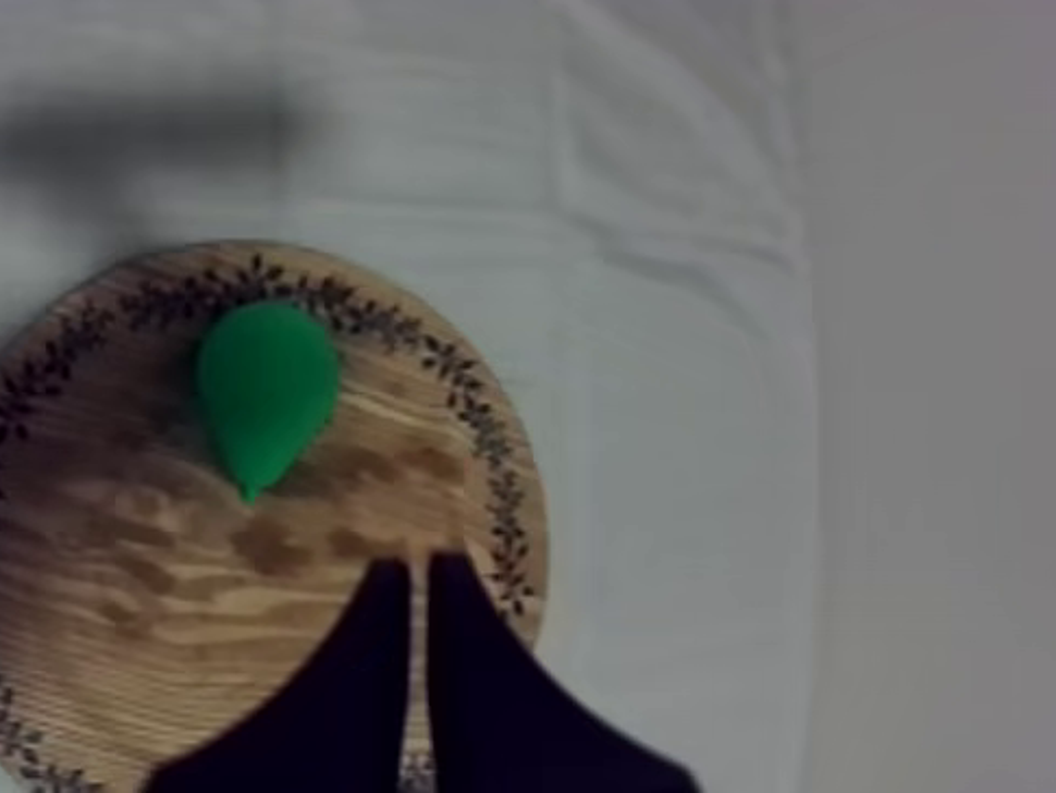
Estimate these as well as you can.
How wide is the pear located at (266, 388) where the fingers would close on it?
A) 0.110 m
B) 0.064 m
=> B
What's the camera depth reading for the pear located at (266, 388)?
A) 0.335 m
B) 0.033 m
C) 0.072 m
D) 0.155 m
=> A
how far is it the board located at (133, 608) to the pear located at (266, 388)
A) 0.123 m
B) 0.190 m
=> A
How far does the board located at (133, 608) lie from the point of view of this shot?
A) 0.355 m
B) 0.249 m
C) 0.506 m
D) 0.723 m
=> A
